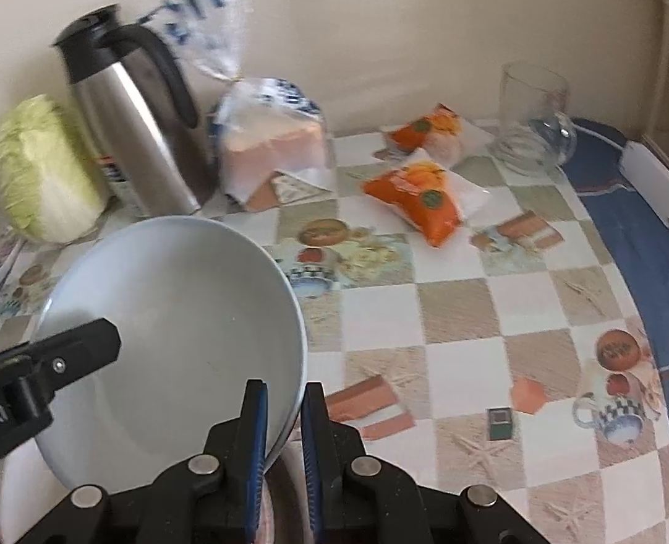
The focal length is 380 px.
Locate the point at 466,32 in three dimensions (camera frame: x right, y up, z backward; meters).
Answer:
(0.182, 0.308, -0.401)

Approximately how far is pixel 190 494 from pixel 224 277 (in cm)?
9.8

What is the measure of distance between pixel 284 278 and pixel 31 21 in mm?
565

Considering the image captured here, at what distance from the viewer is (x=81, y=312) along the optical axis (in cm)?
13.7

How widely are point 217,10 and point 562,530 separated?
0.498 m

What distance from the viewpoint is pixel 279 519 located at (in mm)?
182

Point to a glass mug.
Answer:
[534, 119]

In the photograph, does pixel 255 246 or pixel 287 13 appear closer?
pixel 255 246

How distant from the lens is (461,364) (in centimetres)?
28.2

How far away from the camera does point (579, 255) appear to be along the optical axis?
327 millimetres

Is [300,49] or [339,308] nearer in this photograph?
[339,308]

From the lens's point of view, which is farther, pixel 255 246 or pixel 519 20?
pixel 519 20

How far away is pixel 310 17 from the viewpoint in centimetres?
39.0

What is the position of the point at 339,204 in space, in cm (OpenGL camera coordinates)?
(0.7, 7.4, -41.5)

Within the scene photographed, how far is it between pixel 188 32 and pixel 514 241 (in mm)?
374

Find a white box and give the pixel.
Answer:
[658,184]

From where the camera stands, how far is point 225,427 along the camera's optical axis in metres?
0.094

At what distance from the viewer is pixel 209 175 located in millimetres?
459

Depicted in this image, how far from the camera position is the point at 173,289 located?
154 mm
